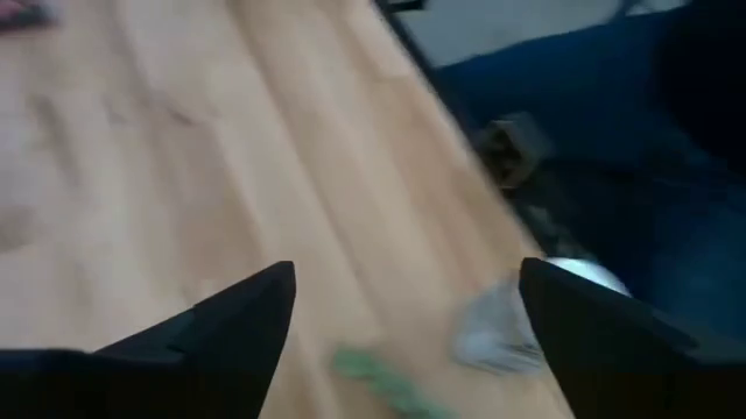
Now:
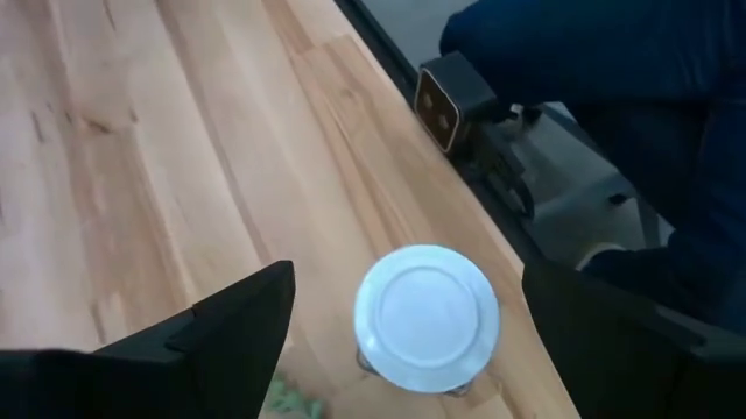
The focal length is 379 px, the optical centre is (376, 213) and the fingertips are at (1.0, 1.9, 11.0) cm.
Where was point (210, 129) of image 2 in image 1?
[292, 136]
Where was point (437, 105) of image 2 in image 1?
[506, 150]
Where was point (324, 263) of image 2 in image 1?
[402, 272]
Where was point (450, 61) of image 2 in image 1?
[522, 118]
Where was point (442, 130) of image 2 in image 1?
[503, 170]
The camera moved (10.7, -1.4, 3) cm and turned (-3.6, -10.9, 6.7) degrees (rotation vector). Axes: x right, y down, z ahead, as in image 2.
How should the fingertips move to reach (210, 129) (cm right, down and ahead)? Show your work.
Same point in image 1: (292, 136)
Lens distortion: small
With the camera's turn undone = (292, 136) rotated by (3.6, 10.9, -6.7) degrees = (355, 119)
Disparity in x = 355 - 210 = 145 px
Pixels from centre = 355 - 376 = -21 px
Depth = (focal length · move right - pixels from centre · move ahead) / disparity = (379 · 10.7 - (-21) · 3) / 145 = (4055.3 - (-63)) / 145 = 4118.3 / 145 = 28.4 cm
Right of the camera = (x - centre x) · depth / focal length = (210 - 376) · 28.4 / 379 = -12.4 cm
Down from the camera = (y - centre y) · depth / focal length = (129 - 213) · 28.4 / 379 = -6.3 cm
From the fingertips = (right, down, depth) - fingertips = (-12.4, -6.3, 28.4) - (1.0, 1.9, 11.0) = (-13.4, -8.2, 17.4) cm
Would closing now pinch that exact spot? no
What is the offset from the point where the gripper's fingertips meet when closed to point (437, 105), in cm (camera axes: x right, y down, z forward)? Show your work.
Same point in image 1: (506, 150)
Lens distortion: small
With the camera's turn undone = (506, 150) rotated by (3.6, 10.9, -6.7) degrees = (585, 98)
Disparity in x = 585 - 437 = 148 px
Pixels from centre = 585 - 376 = 209 px
Depth = (focal length · move right - pixels from centre · move ahead) / disparity = (379 · 10.7 - 209 · 3) / 148 = (4055.3 - 627) / 148 = 3428.3 / 148 = 23.2 cm
Right of the camera = (x - centre x) · depth / focal length = (437 - 376) · 23.2 / 379 = 3.7 cm
Down from the camera = (y - centre y) · depth / focal length = (105 - 213) · 23.2 / 379 = -6.6 cm
From the fingertips = (right, down, depth) - fingertips = (3.7, -6.6, 23.2) - (1.0, 1.9, 11.0) = (2.7, -8.5, 12.2) cm
Would closing now pinch that exact spot? no
